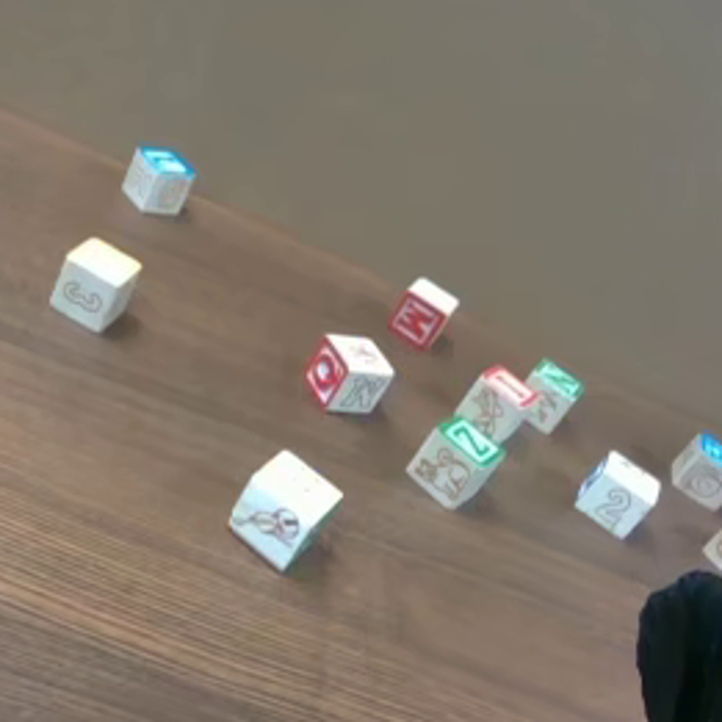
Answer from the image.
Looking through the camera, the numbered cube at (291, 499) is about 35 cm away.
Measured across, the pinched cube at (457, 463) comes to 4 cm.
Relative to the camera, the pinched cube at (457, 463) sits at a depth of 43 cm.
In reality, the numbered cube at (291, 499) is 3 cm wide.
